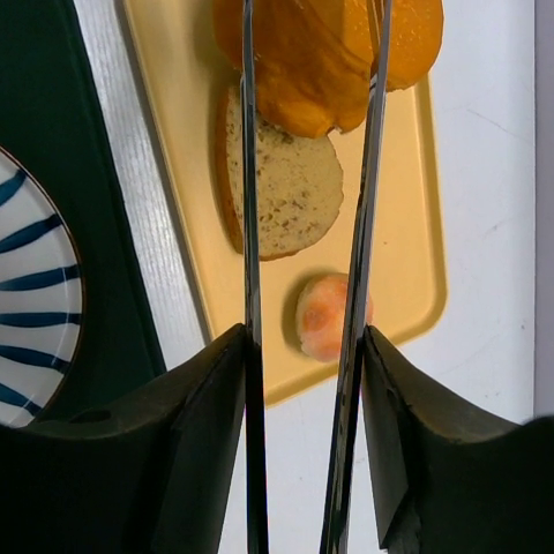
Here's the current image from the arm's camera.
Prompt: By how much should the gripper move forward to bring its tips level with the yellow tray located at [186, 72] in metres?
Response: 0.191m

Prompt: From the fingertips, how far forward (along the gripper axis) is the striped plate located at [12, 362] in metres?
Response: 0.037m

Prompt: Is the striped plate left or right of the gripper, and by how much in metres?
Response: Left 0.162m

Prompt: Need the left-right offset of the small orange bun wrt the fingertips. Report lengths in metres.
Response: Right 0.004m

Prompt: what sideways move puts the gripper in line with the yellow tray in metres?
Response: Left 0.079m

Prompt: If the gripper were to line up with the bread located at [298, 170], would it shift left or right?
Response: Left

